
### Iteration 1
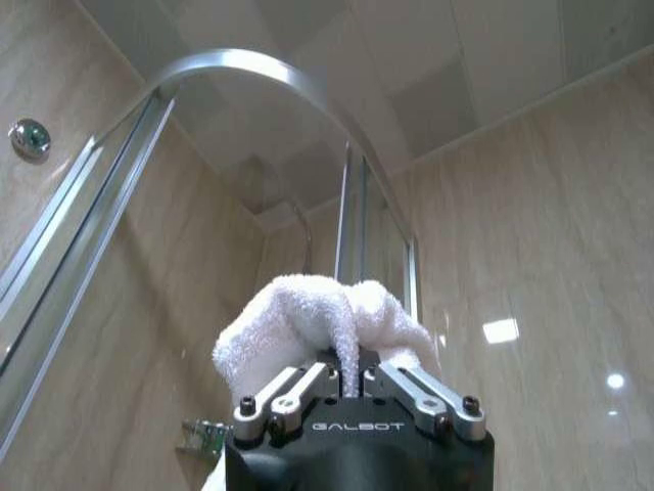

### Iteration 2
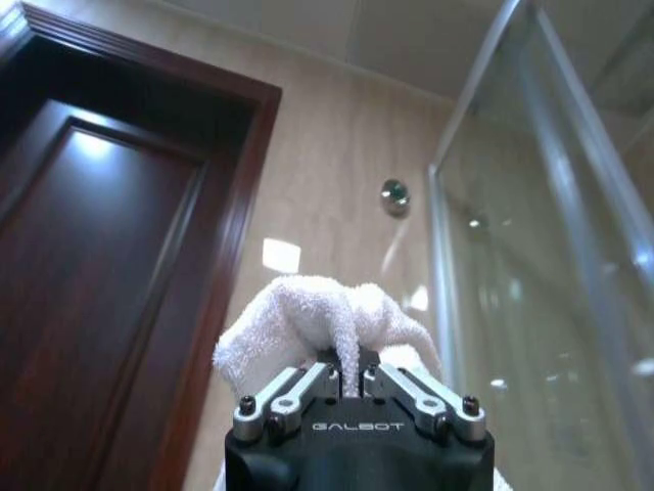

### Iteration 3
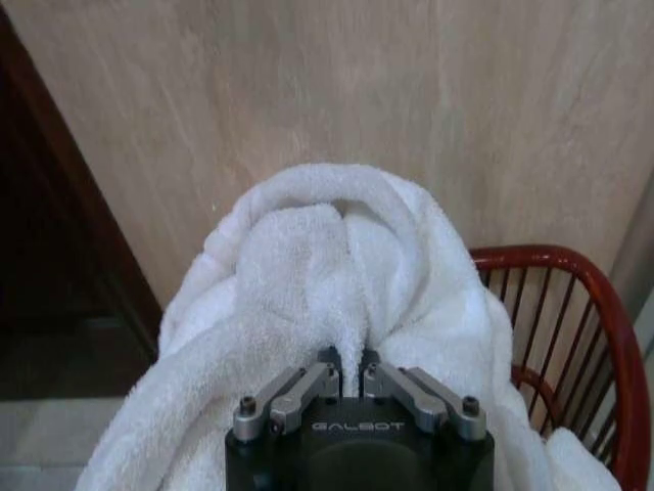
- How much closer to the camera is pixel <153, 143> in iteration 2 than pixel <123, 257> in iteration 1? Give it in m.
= 0.2
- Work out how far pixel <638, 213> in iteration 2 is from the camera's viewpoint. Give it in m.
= 0.5
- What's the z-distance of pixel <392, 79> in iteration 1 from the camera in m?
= 1.3
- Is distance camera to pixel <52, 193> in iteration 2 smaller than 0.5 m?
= no
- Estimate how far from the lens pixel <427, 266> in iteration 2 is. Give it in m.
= 1.0
